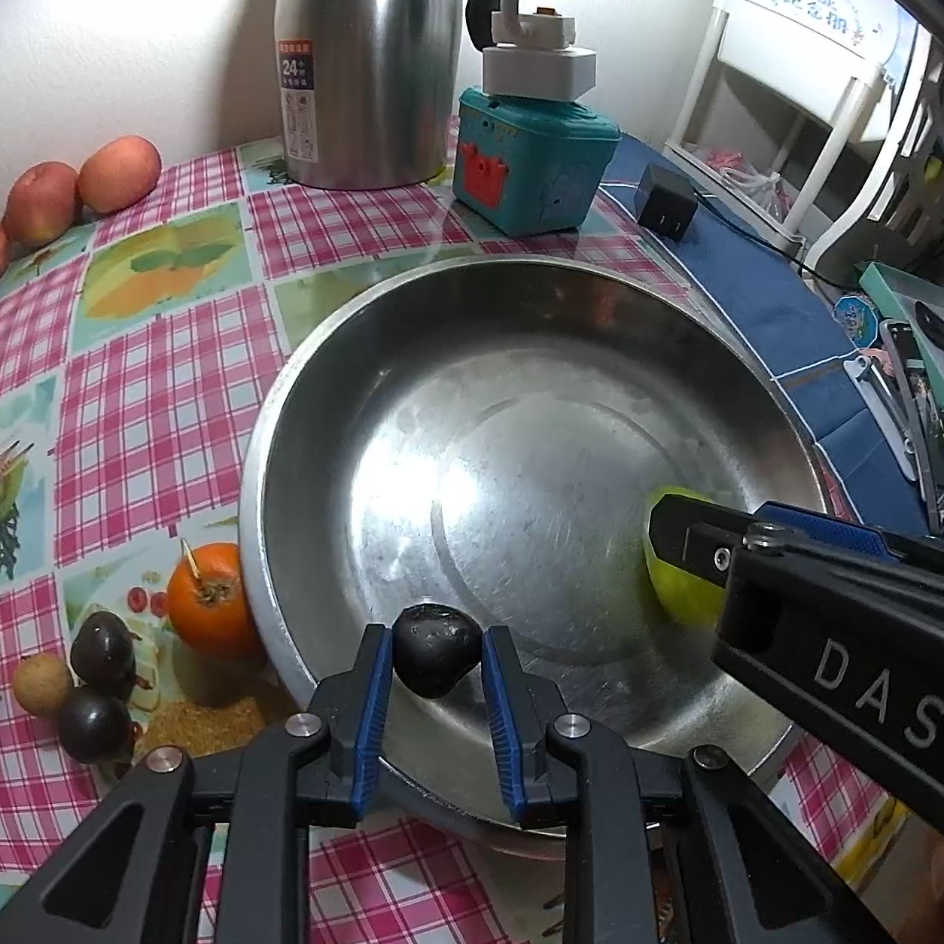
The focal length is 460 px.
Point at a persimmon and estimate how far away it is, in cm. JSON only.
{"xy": [209, 600], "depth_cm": 12.0}
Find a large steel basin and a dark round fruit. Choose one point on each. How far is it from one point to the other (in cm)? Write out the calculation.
Large steel basin: at (303, 378), depth ≈ 15.1 cm
Dark round fruit: at (436, 660), depth ≈ 12.0 cm
Gap in the image plane ≈ 9.8 cm
Depth gap = 15.1 − 12.0 = 3.1 cm
Distance = √(gap in the image plane² + depth gap²) = √(9.8² + 3.1²) = 10.3 cm
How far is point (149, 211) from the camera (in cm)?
24.9
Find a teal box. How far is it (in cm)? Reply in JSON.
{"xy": [529, 163], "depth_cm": 19.4}
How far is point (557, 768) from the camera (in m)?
0.068
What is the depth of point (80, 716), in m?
0.109
